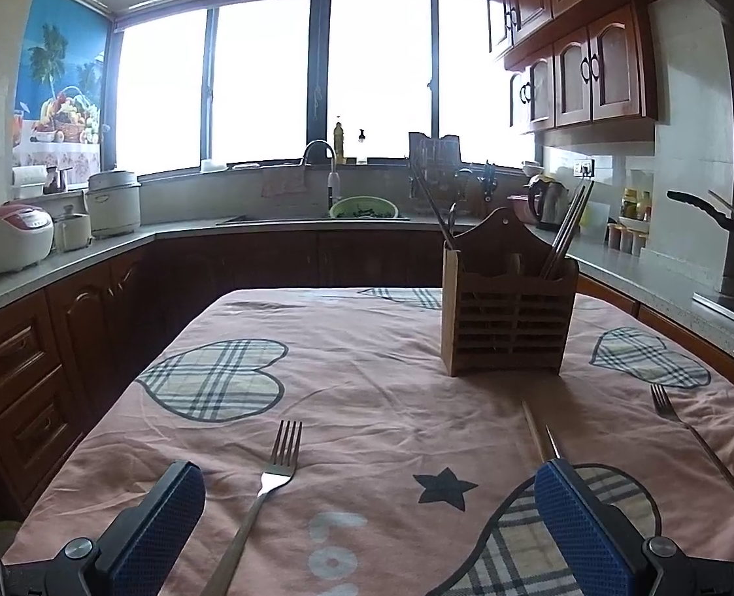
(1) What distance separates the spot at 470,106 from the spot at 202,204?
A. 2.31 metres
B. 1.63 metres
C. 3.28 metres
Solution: B.
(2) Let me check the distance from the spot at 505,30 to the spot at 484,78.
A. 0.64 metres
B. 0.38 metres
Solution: B.
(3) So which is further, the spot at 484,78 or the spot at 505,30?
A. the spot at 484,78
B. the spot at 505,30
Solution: A.
